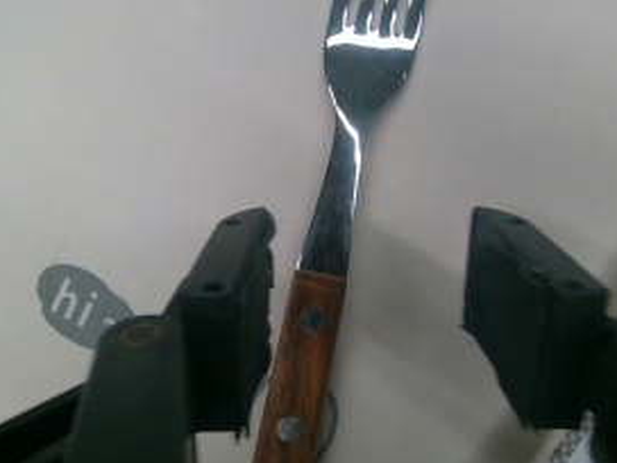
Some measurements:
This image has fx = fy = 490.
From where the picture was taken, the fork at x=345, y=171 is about 129 mm away.
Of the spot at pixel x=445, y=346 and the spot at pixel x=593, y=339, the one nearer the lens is the spot at pixel x=593, y=339.
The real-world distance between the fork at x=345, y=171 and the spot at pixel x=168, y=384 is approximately 82 mm.
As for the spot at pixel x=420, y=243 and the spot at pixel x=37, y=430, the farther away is the spot at pixel x=420, y=243.
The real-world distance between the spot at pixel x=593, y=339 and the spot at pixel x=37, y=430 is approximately 76 mm.
